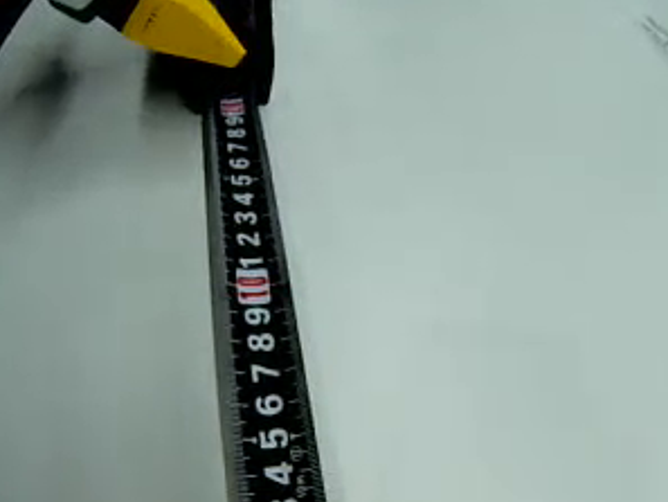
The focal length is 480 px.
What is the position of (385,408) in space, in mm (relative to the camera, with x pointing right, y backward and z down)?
(16, -138, 47)

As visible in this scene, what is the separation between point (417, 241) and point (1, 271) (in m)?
0.168

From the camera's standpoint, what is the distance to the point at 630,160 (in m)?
0.214

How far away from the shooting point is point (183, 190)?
0.616 ft

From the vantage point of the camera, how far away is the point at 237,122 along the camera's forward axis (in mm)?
203

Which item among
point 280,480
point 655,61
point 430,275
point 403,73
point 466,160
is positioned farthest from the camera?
point 655,61

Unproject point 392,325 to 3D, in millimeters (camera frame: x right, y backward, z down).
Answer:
(19, -154, 24)

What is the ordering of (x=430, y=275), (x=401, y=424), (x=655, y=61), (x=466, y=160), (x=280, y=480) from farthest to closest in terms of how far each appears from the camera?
(x=655, y=61) → (x=466, y=160) → (x=430, y=275) → (x=401, y=424) → (x=280, y=480)

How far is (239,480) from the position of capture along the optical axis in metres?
0.107

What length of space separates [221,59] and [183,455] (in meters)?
0.150

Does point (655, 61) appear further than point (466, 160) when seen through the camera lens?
Yes

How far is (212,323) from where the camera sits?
151 mm

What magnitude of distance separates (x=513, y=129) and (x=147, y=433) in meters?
0.202

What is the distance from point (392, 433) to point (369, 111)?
0.469 ft

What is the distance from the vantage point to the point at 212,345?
14.8 centimetres

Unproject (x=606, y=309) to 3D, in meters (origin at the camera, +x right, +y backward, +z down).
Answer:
(0.106, -0.163, 0.018)

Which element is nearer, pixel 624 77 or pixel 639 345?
pixel 639 345

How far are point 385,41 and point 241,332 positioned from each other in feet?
0.617

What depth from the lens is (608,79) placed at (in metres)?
0.257

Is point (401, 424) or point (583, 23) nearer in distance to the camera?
point (401, 424)

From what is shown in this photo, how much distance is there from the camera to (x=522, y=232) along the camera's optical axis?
0.591ft

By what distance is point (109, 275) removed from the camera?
16.1 cm

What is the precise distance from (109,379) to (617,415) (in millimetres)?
176
